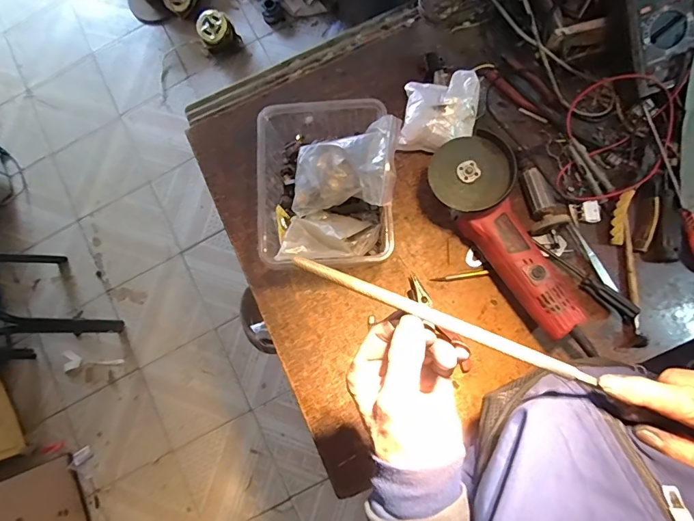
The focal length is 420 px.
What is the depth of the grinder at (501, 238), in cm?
53.9
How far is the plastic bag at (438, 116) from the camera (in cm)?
59.4
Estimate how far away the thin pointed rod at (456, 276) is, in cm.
58.9
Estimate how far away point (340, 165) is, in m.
0.496
